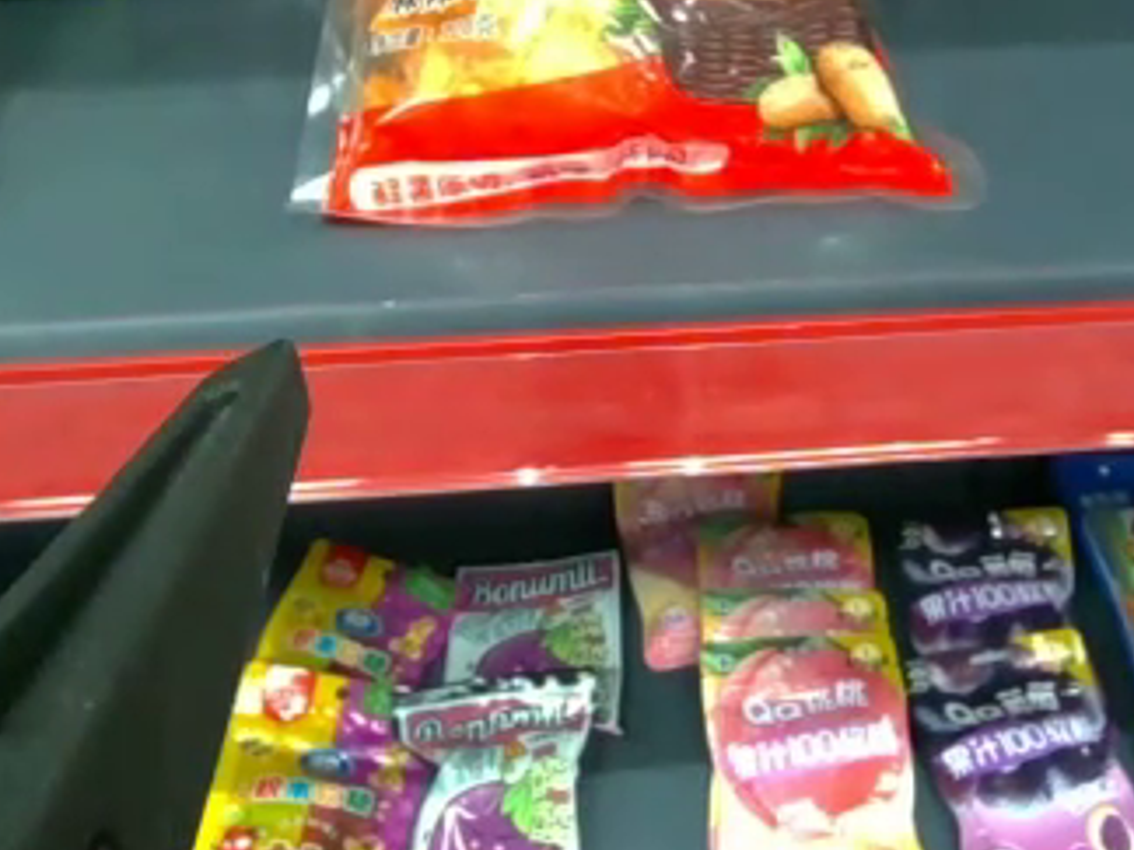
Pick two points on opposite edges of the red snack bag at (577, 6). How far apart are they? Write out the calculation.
Actual size: about 15.0 cm
Edges: (334, 6), (862, 6)
Size in the image = 862 - 334 = 528 px
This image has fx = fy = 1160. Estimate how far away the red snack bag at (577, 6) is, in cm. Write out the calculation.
Distance = focal length * actual size / size in the image = 1160 * 15.0 / 528 = 33.0 cm
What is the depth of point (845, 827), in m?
0.62
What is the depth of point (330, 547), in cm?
74.6
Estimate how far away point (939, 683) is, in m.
0.69
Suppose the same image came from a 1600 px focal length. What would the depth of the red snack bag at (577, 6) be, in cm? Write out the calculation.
Distance = focal length * actual size / size in the image = 1600 * 15.0 / 528 = 45.5 cm
